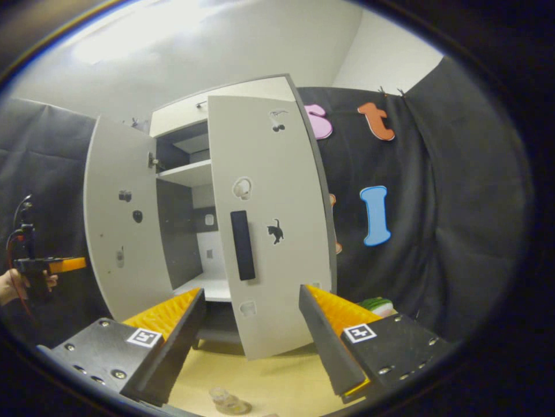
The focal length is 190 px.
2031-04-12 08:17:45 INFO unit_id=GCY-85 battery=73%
What distance separates the cabinet at (219,110) from the dark handle at (242,245)? No need to be exact. Tell me briefly. -> Roughly 336 mm.
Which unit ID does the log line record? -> GCY-85
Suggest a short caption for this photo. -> Gripper facing an open white cabinet
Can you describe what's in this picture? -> A gripper with orange-yellow fingers faces a pale cabinet with its doors open, with dark fabric and colourful letter shapes behind it and a hand holding another device at the left.
Estimate the camera's range to the dark handle at (242,245). No need to be exact. Tell me briefly. -> 341 mm from the camera.
depth of the cabinet at (219,110)
No need to be exact. Tell me briefly. -> The camera is 348 mm from the cabinet at (219,110).
Which is the more distant of point (251,124) and point (306,142)? Tell me briefly. -> Point (306,142) is farther.
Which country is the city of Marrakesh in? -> Marrakesh is in Morocco.
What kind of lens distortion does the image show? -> Strong fisheye distortion
